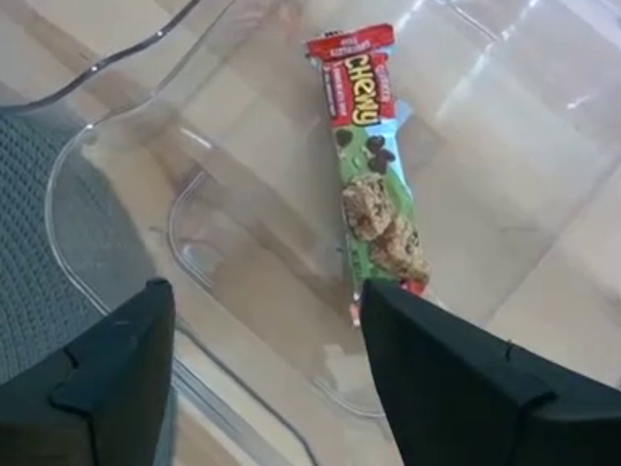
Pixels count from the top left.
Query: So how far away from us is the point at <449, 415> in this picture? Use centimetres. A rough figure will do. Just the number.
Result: 8
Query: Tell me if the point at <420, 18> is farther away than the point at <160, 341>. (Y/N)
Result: Y.
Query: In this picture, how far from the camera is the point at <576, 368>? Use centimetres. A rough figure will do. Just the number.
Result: 26
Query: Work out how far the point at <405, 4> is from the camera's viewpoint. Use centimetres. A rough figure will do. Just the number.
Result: 26
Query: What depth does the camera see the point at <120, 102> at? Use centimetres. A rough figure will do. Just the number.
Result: 25
